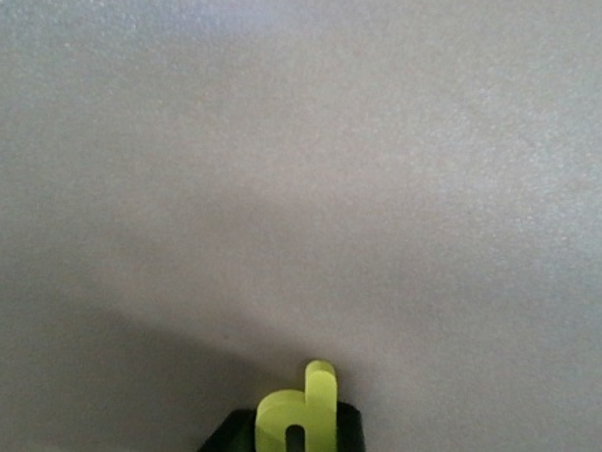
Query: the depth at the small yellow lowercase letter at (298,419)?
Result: 14.2 cm
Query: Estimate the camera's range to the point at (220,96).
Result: 13.4 cm
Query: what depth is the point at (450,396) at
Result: 15.3 cm
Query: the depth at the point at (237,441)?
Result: 14.0 cm
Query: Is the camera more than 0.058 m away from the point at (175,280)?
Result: yes
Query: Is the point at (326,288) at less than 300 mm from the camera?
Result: yes
